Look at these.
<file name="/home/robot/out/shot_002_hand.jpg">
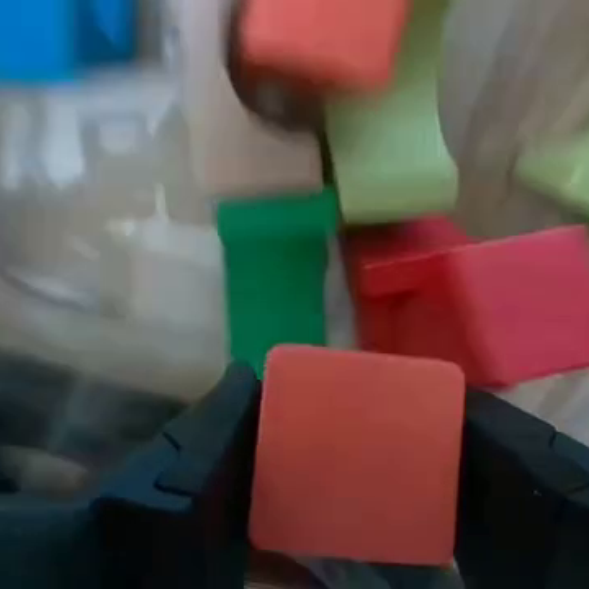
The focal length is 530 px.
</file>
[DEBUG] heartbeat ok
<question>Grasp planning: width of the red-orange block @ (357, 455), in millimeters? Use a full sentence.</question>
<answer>The span of the red-orange block @ (357, 455) from edge to edge is 30 mm.</answer>
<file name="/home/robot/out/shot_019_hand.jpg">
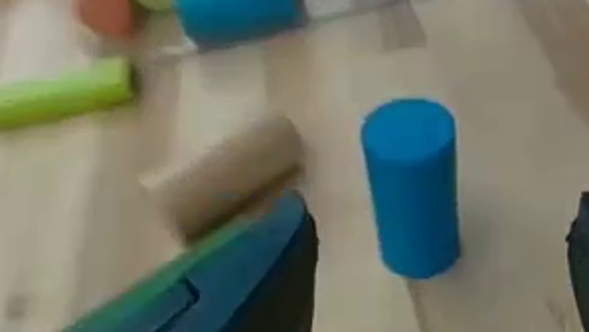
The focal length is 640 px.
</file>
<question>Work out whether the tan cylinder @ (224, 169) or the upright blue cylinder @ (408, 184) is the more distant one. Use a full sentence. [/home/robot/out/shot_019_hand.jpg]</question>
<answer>Between the tan cylinder @ (224, 169) and the upright blue cylinder @ (408, 184), the greater distance from the camera belongs to the tan cylinder.</answer>
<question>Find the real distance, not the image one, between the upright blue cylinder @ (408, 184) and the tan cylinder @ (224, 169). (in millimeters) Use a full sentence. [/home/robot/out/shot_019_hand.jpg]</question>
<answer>The 3D distance between the upright blue cylinder @ (408, 184) and the tan cylinder @ (224, 169) comes to 88 mm.</answer>
